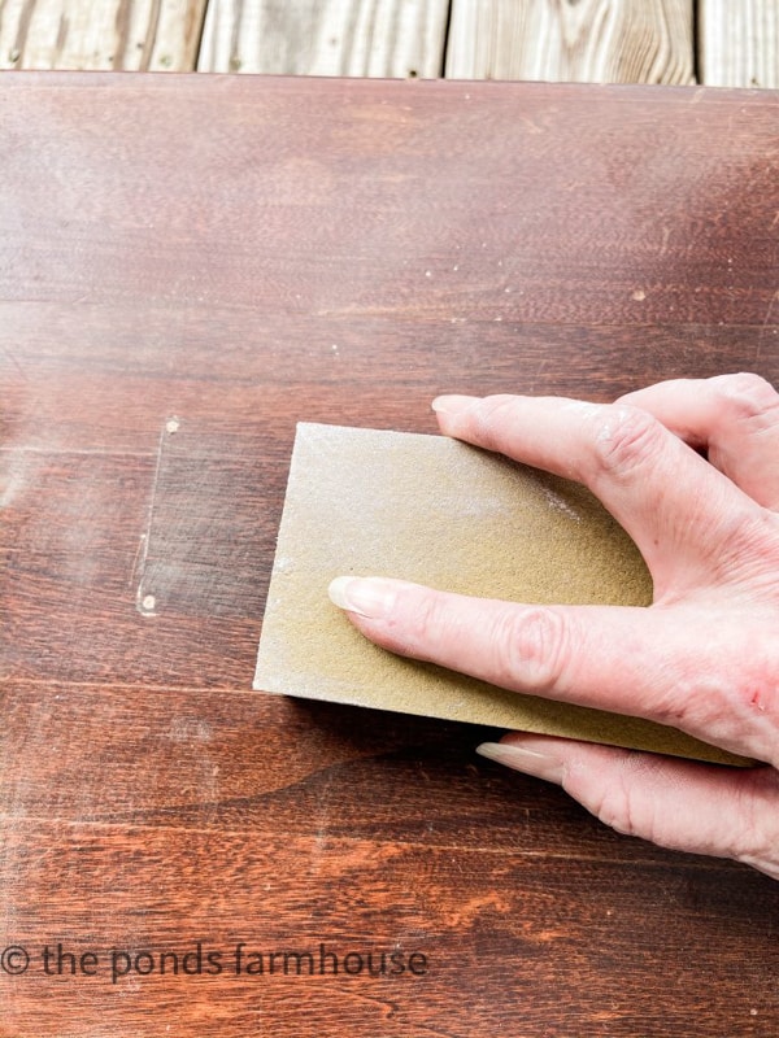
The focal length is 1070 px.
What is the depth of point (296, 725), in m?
0.277
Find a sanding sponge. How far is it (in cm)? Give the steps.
Position in the image: (449, 552)
Opposite edges: (282, 520), (741, 762)
Size in the image = √((741 − 282)² + (762 − 520)²) = 519 px
True size ≈ 12.7 cm
Depth = focal length × true size / size in the image = 1070 × 12.7 / 519 = 26.2 cm
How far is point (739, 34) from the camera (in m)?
0.346
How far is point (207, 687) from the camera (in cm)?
27.9
